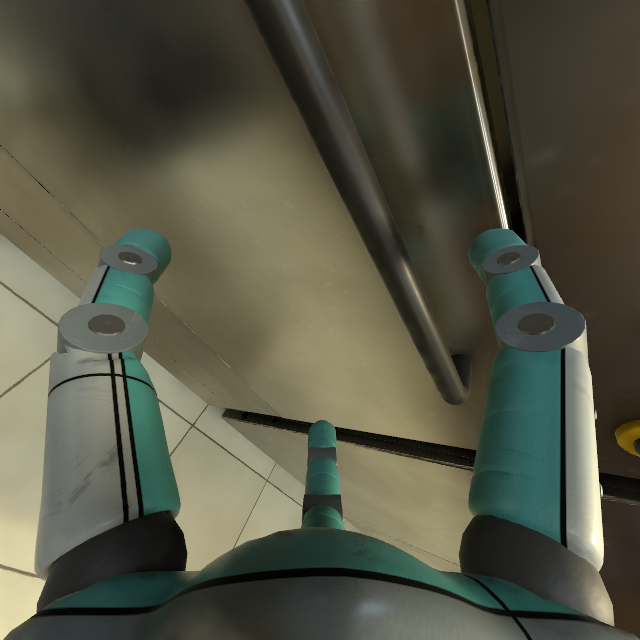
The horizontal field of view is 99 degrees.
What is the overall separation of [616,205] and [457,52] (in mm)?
87

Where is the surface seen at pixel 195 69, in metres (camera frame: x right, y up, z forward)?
(-0.064, 0.129, 0.139)

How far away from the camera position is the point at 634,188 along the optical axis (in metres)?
0.104

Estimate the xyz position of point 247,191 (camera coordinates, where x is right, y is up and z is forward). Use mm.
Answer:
(-48, 85, 177)

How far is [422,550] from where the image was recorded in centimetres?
74.7

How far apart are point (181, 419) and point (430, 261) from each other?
0.740m

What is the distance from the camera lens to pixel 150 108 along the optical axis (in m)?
0.165

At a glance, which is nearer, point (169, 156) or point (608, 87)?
point (608, 87)

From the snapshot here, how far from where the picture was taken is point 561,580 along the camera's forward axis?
1.43 inches

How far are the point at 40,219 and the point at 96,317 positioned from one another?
0.417 m

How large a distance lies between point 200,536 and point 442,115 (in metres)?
0.939

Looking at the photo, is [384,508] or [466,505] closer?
[466,505]

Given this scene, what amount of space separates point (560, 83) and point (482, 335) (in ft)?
0.423

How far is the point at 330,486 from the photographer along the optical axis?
132mm

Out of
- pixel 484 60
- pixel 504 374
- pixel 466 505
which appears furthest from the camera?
pixel 484 60

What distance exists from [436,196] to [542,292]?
0.081 metres

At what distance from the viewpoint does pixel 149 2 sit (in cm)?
12.7

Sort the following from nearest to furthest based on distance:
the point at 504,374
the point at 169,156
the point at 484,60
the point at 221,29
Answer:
the point at 504,374, the point at 221,29, the point at 169,156, the point at 484,60

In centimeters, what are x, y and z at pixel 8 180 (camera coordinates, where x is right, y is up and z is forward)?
(-34.8, 15.6, 30.1)

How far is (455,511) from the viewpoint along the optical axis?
0.413 metres

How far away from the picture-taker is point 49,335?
0.527 meters

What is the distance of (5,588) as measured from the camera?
0.451 metres

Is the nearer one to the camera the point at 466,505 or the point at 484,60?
the point at 466,505
